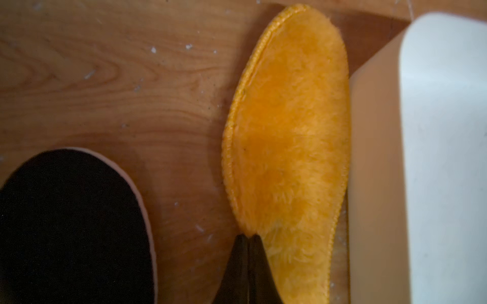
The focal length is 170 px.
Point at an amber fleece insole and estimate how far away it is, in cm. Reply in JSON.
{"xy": [287, 131], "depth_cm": 9.9}
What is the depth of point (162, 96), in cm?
9.0
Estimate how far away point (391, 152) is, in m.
0.080
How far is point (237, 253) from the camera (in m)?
0.077
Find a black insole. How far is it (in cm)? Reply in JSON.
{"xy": [65, 223], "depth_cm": 7.4}
